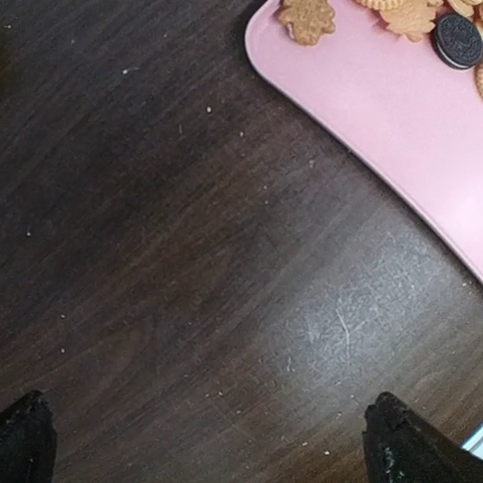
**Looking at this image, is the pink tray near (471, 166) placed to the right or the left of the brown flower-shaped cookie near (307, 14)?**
right

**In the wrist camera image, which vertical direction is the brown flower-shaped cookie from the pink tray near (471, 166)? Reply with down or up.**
up

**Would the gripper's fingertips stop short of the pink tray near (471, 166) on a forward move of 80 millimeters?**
yes

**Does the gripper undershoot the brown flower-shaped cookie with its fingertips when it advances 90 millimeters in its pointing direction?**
yes

